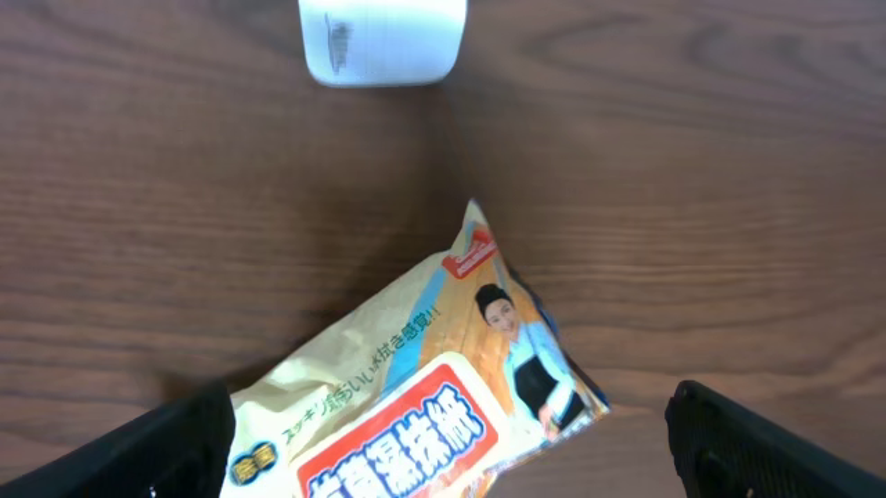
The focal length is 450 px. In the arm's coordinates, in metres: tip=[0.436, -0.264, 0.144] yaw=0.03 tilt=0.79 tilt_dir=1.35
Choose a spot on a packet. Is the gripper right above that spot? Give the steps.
Packet: pixel (432, 392)
Going straight down, the gripper lands at: (386, 398)
Error right in the picture: about 0.019 m
Error up in the picture: about 0.002 m
Picture right, in the arm's axes = (cos(yaw), sin(yaw)) = (cos(0.03), sin(0.03)) = (1.000, 0.030)
Picture up, in the arm's axes = (-sin(yaw), cos(yaw)) = (-0.030, 1.000)
Move = error right * picture right + error up * picture up = 0.019 * (1.000, 0.030) + 0.002 * (-0.030, 1.000) = (0.019, 0.003) m
New position = tip + move = (0.436, -0.264) + (0.019, 0.003) = (0.455, -0.261) m
Distance to move = sqrt(0.019^2 + 0.003^2) = 0.019 m
Lined up (within 0.02 m)? 0.019 < 0.02, so yes
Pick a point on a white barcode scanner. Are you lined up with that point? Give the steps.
White barcode scanner: pixel (380, 42)
Going straight down, the gripper lands at: (386, 398)
Error right in the picture: about -0.012 m
Error up in the picture: about 0.183 m
Picture right, in the arm's axes = (cos(yaw), sin(yaw)) = (cos(0.03), sin(0.03)) = (1.000, 0.030)
Picture up, in the arm's axes = (-sin(yaw), cos(yaw)) = (-0.030, 1.000)
Move = error right * picture right + error up * picture up = -0.012 * (1.000, 0.030) + 0.183 * (-0.030, 1.000) = (-0.017, 0.183) m
New position = tip + move = (0.436, -0.264) + (-0.017, 0.183) = (0.419, -0.081) m
Distance to move = sqrt((-0.017)^2 + 0.183^2) = 0.184 m
Lined up (within 0.02 m)? 0.184 >= 0.02, so no
